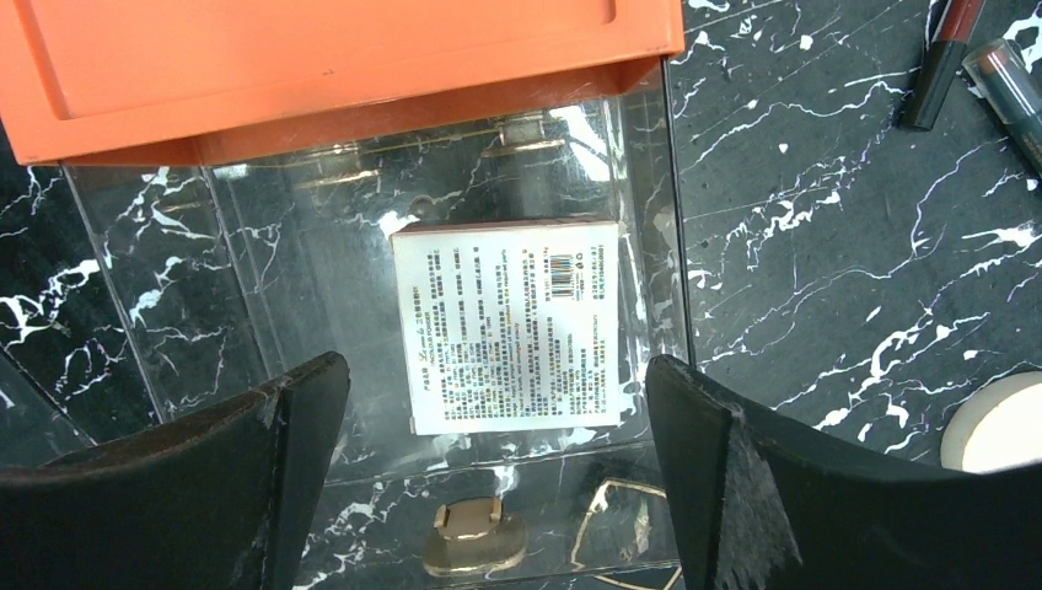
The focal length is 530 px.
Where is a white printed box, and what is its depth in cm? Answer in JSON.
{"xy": [508, 285], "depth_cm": 18.8}
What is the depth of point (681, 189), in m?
0.27
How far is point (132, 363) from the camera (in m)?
0.30
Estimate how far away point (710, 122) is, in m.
0.26
